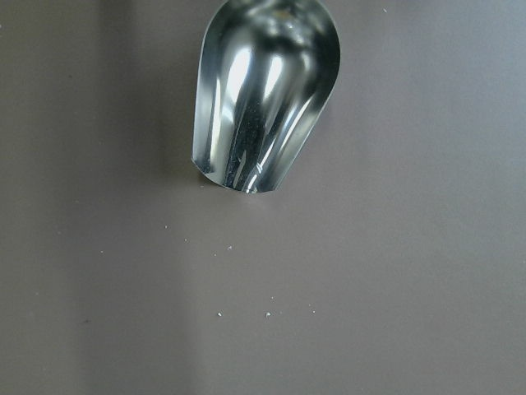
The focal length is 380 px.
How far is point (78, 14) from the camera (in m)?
0.29
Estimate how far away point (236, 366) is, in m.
0.31
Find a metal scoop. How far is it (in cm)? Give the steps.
Pixel: (269, 66)
Endpoints: (198, 88), (326, 100)
Apparent size = sqrt((326 - 198)^2 + (100 - 88)^2) = 129 px
Actual size: about 9.3 cm
Depth = focal length * actual size / apparent size = 380 * 9.3 / 129 = 27.4 cm
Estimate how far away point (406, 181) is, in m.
0.31
